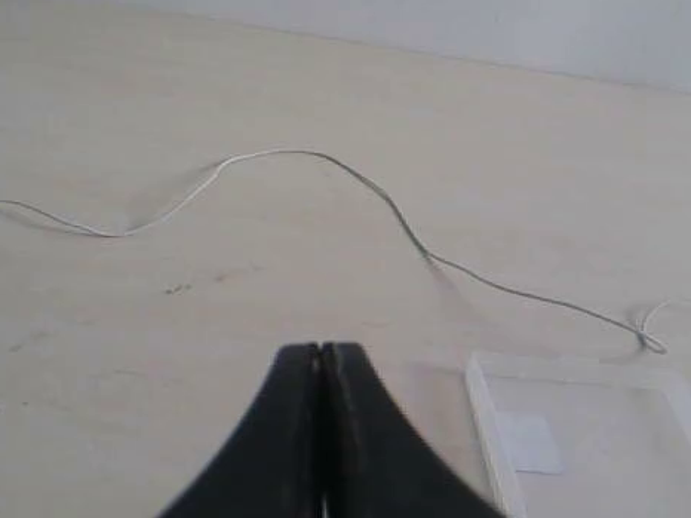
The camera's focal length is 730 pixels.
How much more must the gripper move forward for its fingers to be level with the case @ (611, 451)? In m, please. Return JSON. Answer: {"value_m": 0.180}
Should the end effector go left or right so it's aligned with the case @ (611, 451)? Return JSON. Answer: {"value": "right"}
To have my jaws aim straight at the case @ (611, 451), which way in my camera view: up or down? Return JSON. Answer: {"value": "down"}
